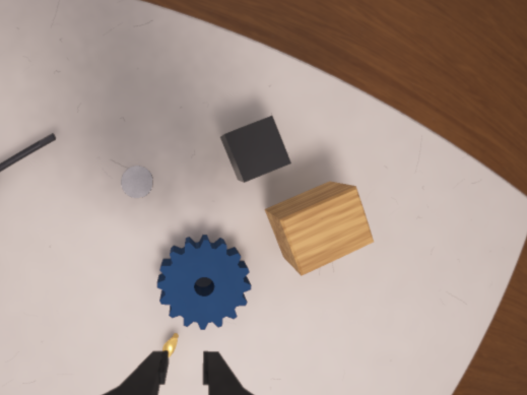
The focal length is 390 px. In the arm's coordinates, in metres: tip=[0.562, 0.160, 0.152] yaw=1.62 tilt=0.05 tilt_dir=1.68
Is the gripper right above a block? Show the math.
Block: pixel (320, 225)
Spot straight below the gripper: (186, 296)
Offset right in the image ~ 0.070 m
Offset up in the image ~ 0.047 m
Image right, in the arm's axes = (cos(yaw), sin(yaw)) = (cos(1.62), sin(1.62)) = (-0.049, 0.999)
Image up, in the arm's axes = (-sin(yaw), cos(yaw)) = (-0.999, -0.049)
Move = offset right * image right + offset up * image up = 0.070 * (-0.049, 0.999) + 0.047 * (-0.999, -0.049) = (-0.050, 0.068) m
Target = tip + move = (0.562, 0.160) + (-0.050, 0.068) = (0.512, 0.228) m
Length of the move = sqrt((-0.050)**2 + 0.068**2) = 0.084 m
Lined up (within 0.02 m)? 0.084 >= 0.02, so no
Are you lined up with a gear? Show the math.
Gear: pixel (210, 295)
Spot straight below the gripper: (186, 296)
Offset right in the image ~ 0.014 m
Offset up in the image ~ 0.000 m
Image right, in the arm's axes = (cos(yaw), sin(yaw)) = (cos(1.62), sin(1.62)) = (-0.049, 0.999)
Image up, in the arm's axes = (-sin(yaw), cos(yaw)) = (-0.999, -0.049)
Move = offset right * image right + offset up * image up = 0.014 * (-0.049, 0.999) + 0.000 * (-0.999, -0.049) = (-0.001, 0.014) m
Target = tip + move = (0.562, 0.160) + (-0.001, 0.014) = (0.561, 0.174) m
Length of the move = sqrt((-0.001)**2 + 0.014**2) = 0.014 m
Lined up (within 0.02 m)? 0.014 < 0.02, so yes
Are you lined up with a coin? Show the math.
Coin: pixel (137, 182)
Spot straight below the gripper: (186, 296)
Offset right in the image ~ -0.029 m
Offset up in the image ~ 0.066 m
Image right, in the arm's axes = (cos(yaw), sin(yaw)) = (cos(1.62), sin(1.62)) = (-0.049, 0.999)
Image up, in the arm's axes = (-sin(yaw), cos(yaw)) = (-0.999, -0.049)
Move = offset right * image right + offset up * image up = -0.029 * (-0.049, 0.999) + 0.066 * (-0.999, -0.049) = (-0.065, -0.032) m
Target = tip + move = (0.562, 0.160) + (-0.065, -0.032) = (0.497, 0.128) m
Length of the move = sqrt((-0.065)**2 + (-0.032)**2) = 0.072 m
Lined up (within 0.02 m)? 0.072 >= 0.02, so no
